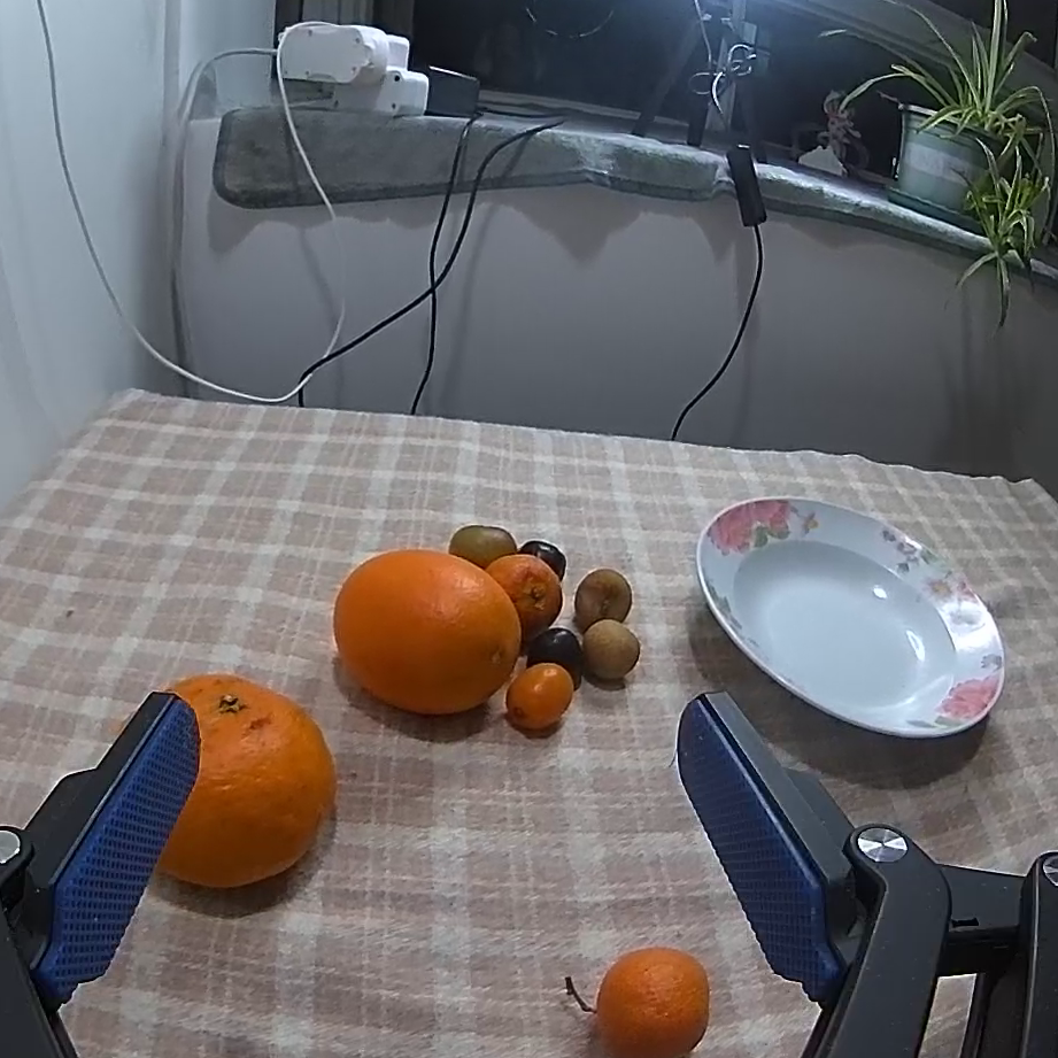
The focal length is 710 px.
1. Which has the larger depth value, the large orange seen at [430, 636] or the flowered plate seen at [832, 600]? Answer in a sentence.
Looking at the large orange seen at [430, 636] and the flowered plate seen at [832, 600], the one further back is the flowered plate.
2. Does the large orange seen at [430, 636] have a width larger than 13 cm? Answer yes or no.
No
